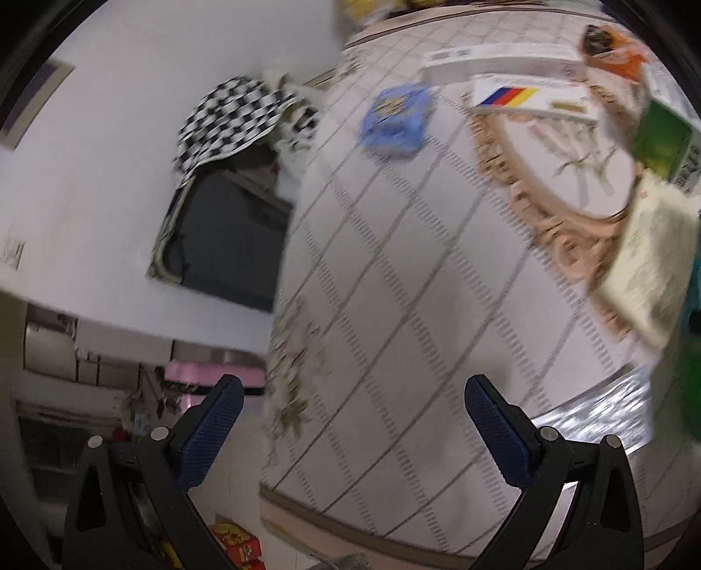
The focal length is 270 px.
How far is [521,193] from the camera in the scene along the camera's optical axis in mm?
160

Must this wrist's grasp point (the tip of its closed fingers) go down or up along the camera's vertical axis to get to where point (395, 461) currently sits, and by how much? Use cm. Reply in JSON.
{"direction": "down", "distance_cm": 8.0}

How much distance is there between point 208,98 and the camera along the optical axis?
65.3cm

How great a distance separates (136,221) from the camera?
0.622 metres

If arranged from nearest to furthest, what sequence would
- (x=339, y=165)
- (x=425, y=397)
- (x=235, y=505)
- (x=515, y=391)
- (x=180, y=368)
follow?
(x=515, y=391)
(x=425, y=397)
(x=339, y=165)
(x=180, y=368)
(x=235, y=505)

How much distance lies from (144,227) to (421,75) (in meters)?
0.858

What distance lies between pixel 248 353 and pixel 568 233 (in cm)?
118.6

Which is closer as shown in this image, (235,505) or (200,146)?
(200,146)

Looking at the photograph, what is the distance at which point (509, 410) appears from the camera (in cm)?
7.5

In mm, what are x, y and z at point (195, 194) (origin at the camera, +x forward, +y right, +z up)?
(680, -482, 317)

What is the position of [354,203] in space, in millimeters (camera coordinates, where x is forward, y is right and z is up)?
(241, 1, 88)

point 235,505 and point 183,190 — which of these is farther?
point 235,505

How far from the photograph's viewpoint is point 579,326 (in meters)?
0.121

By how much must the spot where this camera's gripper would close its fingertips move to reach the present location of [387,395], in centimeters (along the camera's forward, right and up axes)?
(4.9, 2.5, -3.4)

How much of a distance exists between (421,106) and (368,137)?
6.9cm

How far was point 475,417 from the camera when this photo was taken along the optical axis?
0.094 metres

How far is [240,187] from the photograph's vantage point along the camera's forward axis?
784mm

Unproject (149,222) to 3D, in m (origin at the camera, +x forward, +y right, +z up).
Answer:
(0.661, -0.658, 0.242)

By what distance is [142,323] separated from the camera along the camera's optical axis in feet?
2.187

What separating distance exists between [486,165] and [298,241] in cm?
19.2

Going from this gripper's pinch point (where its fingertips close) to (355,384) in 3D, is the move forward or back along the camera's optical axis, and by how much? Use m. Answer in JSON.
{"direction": "forward", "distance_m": 0.064}

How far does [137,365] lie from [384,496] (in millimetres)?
3028

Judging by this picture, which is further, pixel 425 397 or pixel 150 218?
pixel 150 218

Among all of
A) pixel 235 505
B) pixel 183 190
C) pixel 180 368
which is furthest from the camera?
pixel 235 505

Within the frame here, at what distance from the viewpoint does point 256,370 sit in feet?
3.524

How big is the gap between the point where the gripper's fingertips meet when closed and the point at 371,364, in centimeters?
6.4
